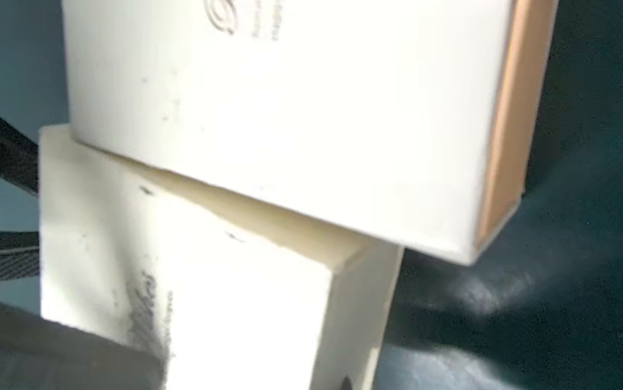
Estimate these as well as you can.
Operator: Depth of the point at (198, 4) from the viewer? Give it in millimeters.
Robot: 90
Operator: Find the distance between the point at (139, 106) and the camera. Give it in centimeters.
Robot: 10.3
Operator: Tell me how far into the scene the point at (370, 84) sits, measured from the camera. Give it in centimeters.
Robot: 7.5
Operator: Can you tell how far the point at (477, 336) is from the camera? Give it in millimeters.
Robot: 110
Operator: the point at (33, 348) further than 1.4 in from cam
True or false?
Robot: True
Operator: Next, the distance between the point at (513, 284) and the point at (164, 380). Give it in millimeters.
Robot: 79
